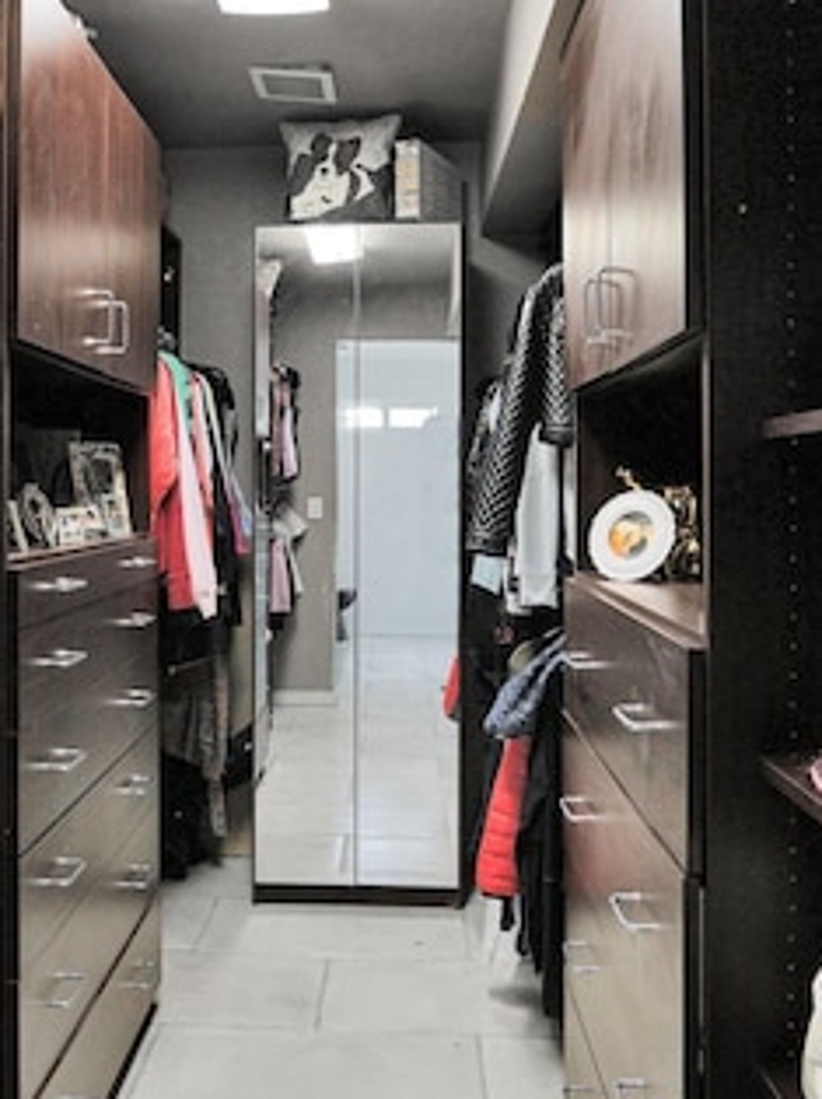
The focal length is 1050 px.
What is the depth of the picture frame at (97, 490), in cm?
244.0
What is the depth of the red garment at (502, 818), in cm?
249.0
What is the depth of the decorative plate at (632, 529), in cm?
182.4
